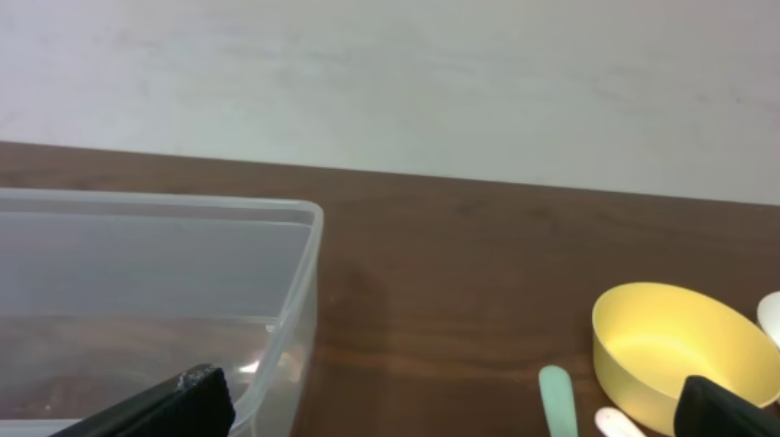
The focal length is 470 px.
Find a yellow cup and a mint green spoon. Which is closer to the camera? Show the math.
Yellow cup: pixel (670, 335), depth ≈ 36.0 cm
Mint green spoon: pixel (558, 400), depth ≈ 30.7 cm
Comparison: 30.7 < 36.0
Closer to the camera: mint green spoon
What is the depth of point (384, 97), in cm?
56.5
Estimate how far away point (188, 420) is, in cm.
8.2
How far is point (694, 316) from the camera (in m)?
0.35
